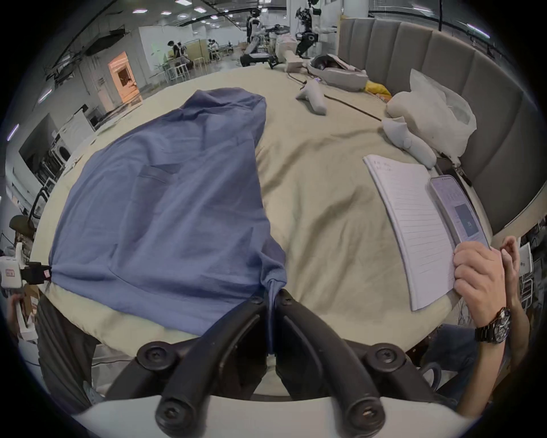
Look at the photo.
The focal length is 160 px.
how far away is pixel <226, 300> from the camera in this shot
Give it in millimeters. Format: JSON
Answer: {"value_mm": 162}
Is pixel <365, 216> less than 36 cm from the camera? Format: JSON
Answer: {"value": true}
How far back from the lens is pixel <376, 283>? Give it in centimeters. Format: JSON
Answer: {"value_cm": 12.2}
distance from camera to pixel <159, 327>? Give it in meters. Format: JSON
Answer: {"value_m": 0.141}
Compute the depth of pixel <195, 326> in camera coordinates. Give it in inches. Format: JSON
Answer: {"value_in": 5.6}
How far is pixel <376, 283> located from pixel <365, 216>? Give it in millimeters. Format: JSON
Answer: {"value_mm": 71}
